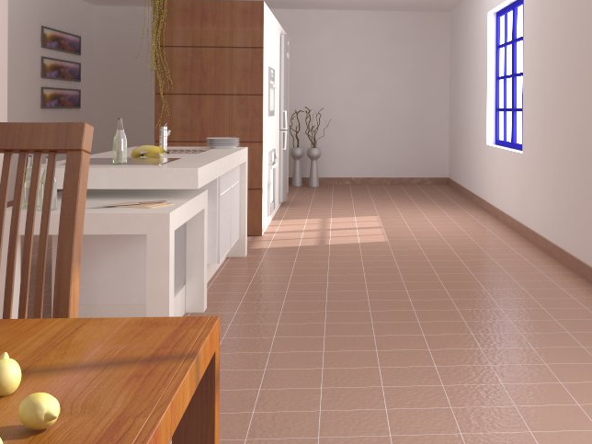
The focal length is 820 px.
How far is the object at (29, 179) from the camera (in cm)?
358.1
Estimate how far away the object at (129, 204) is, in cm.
365.3
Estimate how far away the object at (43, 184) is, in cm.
349.3
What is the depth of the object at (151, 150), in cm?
471.3
